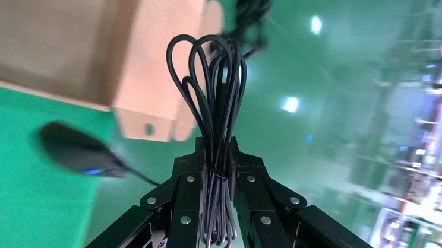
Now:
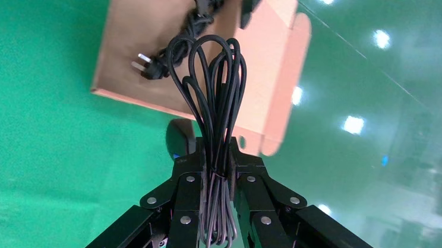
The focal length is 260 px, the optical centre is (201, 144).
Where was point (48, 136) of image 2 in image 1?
out of view
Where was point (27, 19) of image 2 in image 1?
out of view
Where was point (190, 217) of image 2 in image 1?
on the gripper
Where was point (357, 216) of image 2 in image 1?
hidden
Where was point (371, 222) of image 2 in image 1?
hidden
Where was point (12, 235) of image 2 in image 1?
out of view
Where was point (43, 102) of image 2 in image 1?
out of view
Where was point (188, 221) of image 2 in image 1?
on the gripper
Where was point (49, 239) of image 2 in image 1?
out of view
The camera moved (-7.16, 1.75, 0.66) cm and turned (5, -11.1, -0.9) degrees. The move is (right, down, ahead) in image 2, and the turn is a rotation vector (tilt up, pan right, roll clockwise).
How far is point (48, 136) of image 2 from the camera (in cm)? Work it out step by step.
Match in image 1: out of view, so can't triangulate
Estimated depth ≈ 34.8 cm
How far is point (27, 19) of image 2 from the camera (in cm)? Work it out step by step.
Match in image 1: out of view, so can't triangulate
Estimated depth ≈ 31.4 cm
